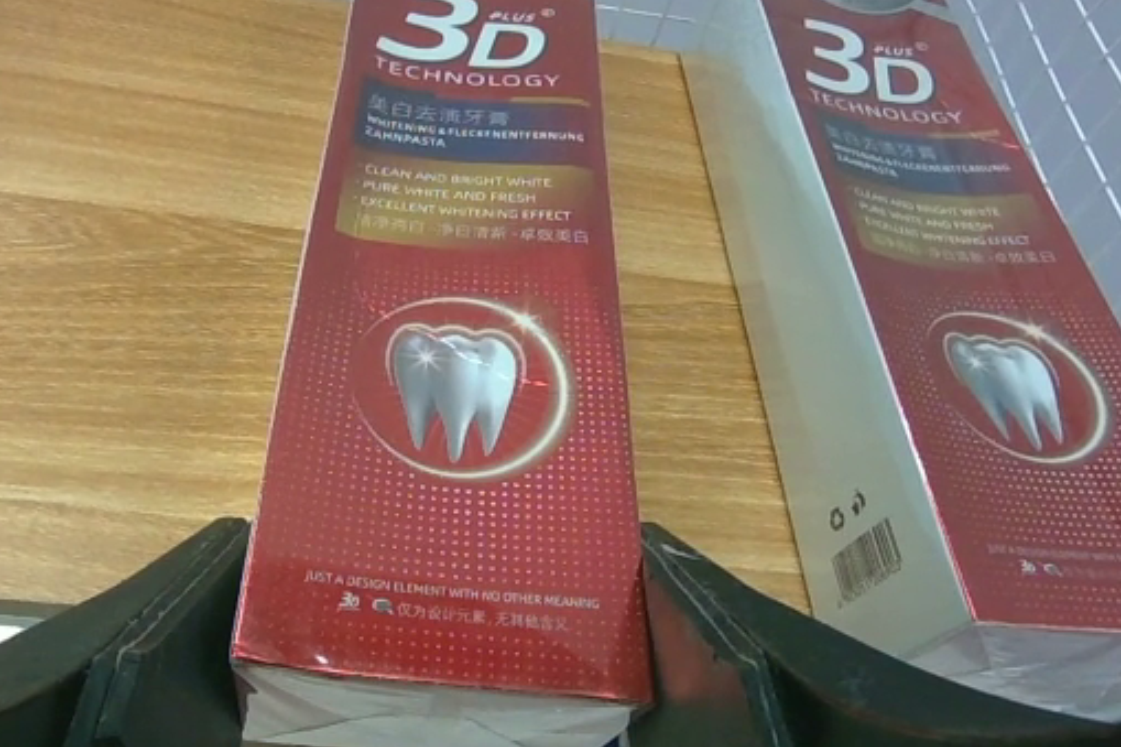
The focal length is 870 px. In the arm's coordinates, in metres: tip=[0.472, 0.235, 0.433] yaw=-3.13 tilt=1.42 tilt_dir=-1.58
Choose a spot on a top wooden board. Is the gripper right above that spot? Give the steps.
Top wooden board: at (25, 267)
Going straight down, the gripper lands at: (420, 527)
Gap right in the image ≈ -0.084 m
Gap up in the image ≈ 0.063 m
Image right, in the arm's axes = (cos(yaw), sin(yaw)) = (cos(-3.13), sin(-3.13)) = (-1.000, -0.012)
Image up, in the arm's axes = (-sin(yaw), cos(yaw)) = (0.012, -1.000)
Move = gap right · image right + gap up · image up = -0.084 · (-1.000, -0.012) + 0.063 · (0.012, -1.000) = (0.085, -0.062) m
New position = tip + move = (0.472, 0.235) + (0.085, -0.062) = (0.557, 0.173) m
Length of the move = √(0.085² + (-0.062)²) = 0.105 m
Lined up (within 0.02 m)? 0.105 ≥ 0.02, so no
